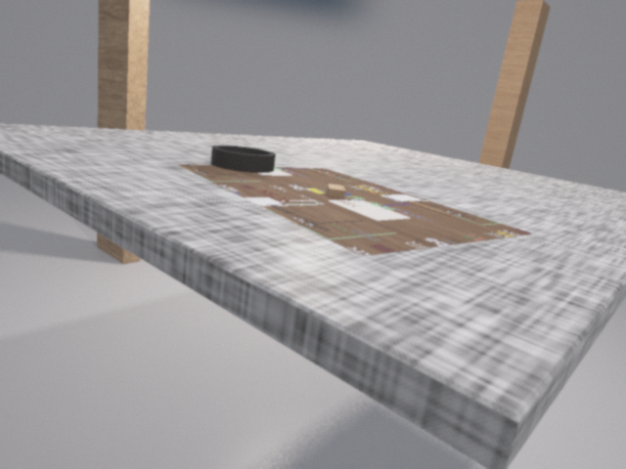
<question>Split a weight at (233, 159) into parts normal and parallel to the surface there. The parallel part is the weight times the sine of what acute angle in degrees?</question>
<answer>90</answer>
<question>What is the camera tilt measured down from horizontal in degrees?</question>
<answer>16</answer>
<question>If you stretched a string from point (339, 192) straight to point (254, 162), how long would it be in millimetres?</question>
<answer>147</answer>
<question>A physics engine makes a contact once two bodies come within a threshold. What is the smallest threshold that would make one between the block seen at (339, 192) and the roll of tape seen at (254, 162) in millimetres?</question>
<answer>114</answer>
